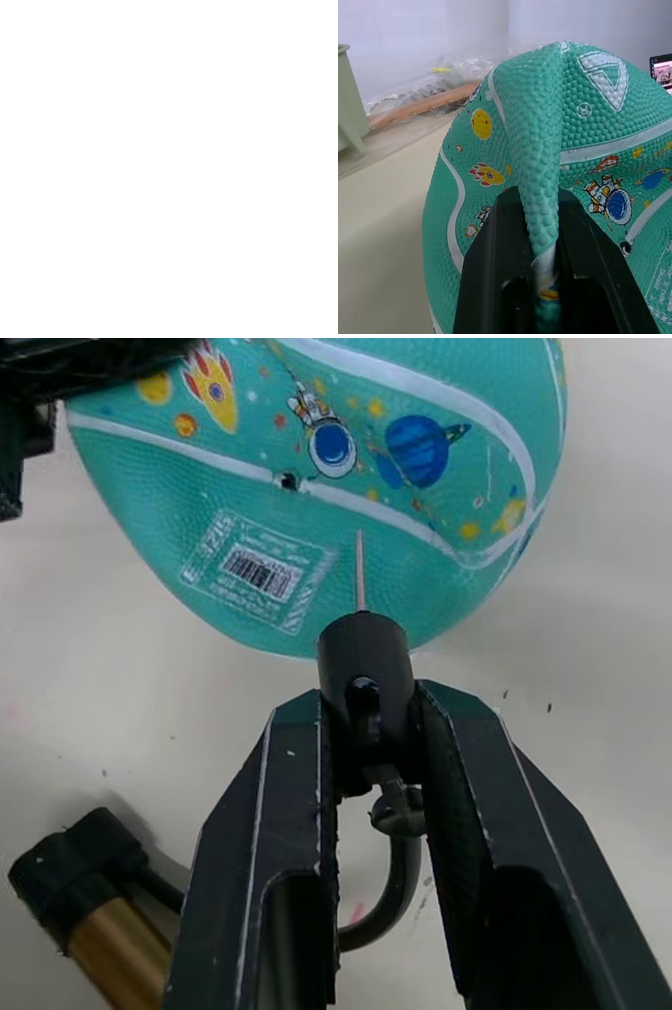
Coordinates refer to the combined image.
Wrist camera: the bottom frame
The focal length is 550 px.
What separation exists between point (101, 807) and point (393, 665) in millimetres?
186

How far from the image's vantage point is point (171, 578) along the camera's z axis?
20.0 cm

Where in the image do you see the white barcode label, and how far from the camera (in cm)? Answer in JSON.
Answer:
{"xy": [261, 570], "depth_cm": 18.7}

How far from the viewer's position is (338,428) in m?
0.158

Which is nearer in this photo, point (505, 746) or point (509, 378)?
point (505, 746)

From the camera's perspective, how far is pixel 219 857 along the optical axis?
0.205ft

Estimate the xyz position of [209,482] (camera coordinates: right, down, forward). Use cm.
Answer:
(-4.4, -6.6, 18.6)

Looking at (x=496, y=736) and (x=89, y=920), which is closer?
(x=496, y=736)

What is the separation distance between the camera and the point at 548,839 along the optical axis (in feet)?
0.209

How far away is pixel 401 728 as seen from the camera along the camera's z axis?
0.088m

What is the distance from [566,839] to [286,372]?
151 mm

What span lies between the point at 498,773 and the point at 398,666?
3.4 cm

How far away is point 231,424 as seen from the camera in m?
0.178

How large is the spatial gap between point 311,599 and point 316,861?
130mm

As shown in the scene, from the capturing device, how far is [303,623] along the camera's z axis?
18.6 cm

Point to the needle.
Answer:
(360, 570)

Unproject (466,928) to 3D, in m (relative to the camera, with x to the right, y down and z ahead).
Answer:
(0.016, 0.031, 0.067)

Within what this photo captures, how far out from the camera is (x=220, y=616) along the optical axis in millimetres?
198

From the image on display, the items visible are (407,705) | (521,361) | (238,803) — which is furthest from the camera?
(521,361)
